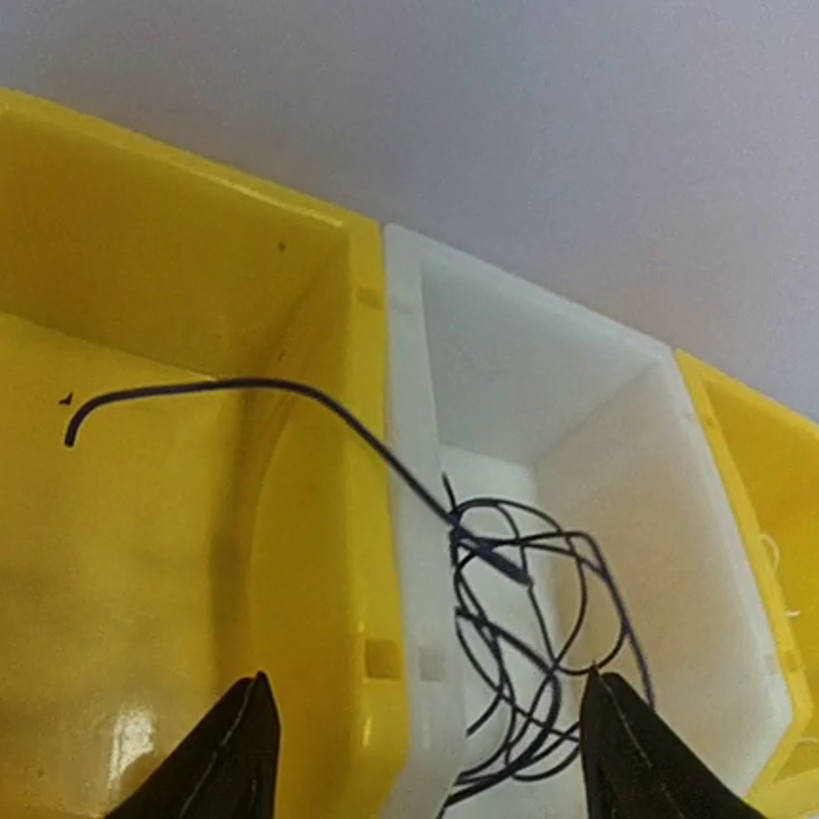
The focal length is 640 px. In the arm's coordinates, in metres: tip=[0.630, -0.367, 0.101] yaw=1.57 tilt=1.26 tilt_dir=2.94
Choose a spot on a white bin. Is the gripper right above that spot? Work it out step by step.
White bin: pixel (639, 419)
Going straight down, the gripper lands at: (414, 715)
Offset right in the picture ≈ 0.097 m
Offset up in the picture ≈ 0.113 m
Picture right, in the arm's axes = (cos(yaw), sin(yaw)) = (cos(1.57), sin(1.57)) = (0.001, 1.000)
Picture up, in the arm's axes = (-sin(yaw), cos(yaw)) = (-1.000, 0.001)
Move = offset right × picture right + offset up × picture up = 0.097 × (0.001, 1.000) + 0.113 × (-1.000, 0.001) = (-0.113, 0.097) m
Target = tip + move = (0.630, -0.367) + (-0.113, 0.097) = (0.517, -0.270) m
Length of the move = √((-0.113)² + 0.097²) = 0.149 m
Lined up (within 0.02 m)? 0.149 ≥ 0.02, so no
